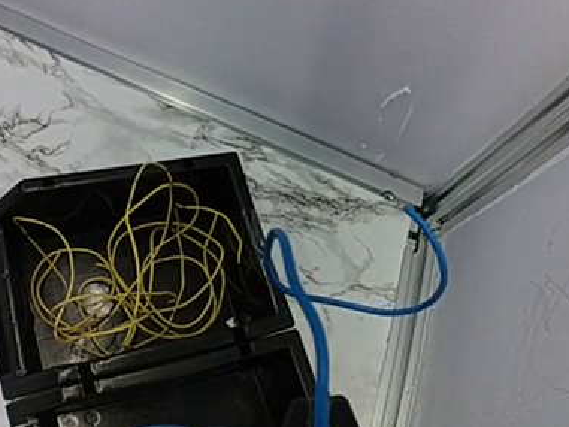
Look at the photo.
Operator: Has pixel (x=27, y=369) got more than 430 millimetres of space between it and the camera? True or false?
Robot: False
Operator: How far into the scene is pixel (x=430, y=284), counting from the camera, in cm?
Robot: About 48.0 centimetres
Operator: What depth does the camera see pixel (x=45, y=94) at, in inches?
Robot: About 15.4 inches
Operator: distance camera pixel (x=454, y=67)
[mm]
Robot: About 360 millimetres
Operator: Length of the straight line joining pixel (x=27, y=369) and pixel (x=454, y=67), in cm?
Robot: About 35.6 centimetres
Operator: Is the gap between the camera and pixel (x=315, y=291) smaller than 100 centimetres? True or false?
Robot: True
